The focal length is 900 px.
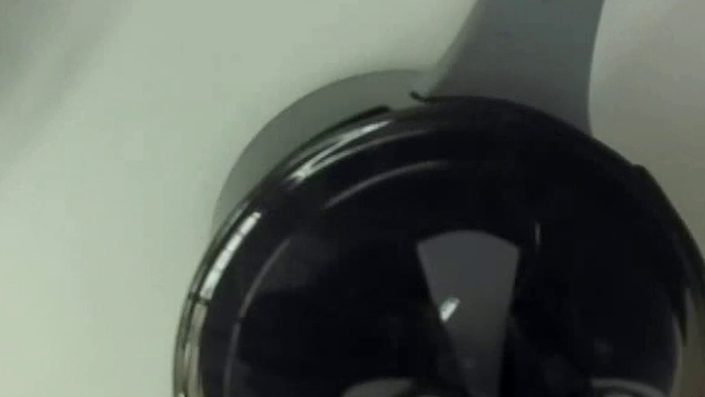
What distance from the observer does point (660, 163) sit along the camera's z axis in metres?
0.29

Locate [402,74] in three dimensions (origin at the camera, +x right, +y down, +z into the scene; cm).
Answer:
(1.4, -3.6, 26.4)

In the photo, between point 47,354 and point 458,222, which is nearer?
point 458,222

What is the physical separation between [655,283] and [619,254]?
1.0cm

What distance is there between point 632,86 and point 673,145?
24mm

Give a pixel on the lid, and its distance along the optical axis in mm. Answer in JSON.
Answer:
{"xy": [362, 261], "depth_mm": 182}

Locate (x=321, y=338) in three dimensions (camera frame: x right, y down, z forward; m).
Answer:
(-0.007, 0.029, 0.182)

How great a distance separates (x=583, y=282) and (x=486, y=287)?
3.1 cm

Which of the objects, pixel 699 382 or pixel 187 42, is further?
pixel 187 42

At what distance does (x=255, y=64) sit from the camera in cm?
26.0

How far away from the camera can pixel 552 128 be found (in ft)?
0.61

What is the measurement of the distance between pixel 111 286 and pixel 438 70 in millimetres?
127

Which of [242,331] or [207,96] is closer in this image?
[242,331]

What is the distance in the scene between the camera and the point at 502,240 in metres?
0.18

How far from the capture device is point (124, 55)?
0.25m

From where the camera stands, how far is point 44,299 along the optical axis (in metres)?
0.27

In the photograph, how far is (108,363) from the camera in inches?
10.91

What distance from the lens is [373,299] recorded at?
0.18m
